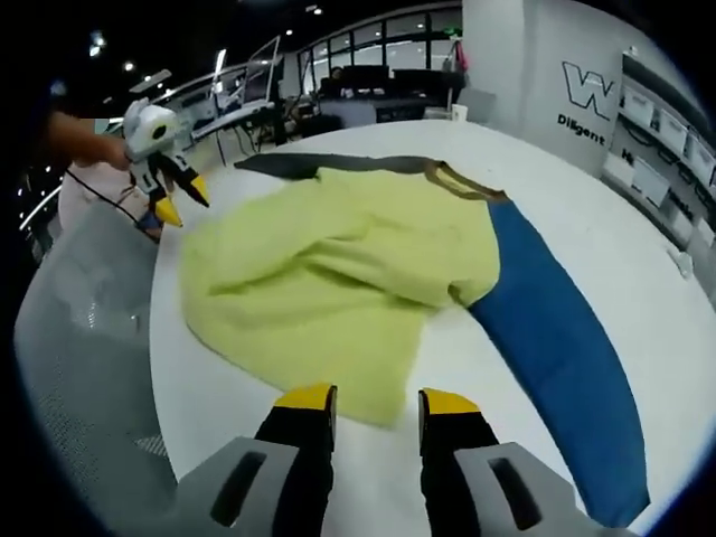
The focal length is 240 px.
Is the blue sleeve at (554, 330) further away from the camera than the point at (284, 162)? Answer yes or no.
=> No.
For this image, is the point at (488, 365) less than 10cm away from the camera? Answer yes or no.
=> No.
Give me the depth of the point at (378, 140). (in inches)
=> 20.4in.
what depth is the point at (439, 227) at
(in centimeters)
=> 24.3cm.
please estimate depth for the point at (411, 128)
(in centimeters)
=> 64.0cm.
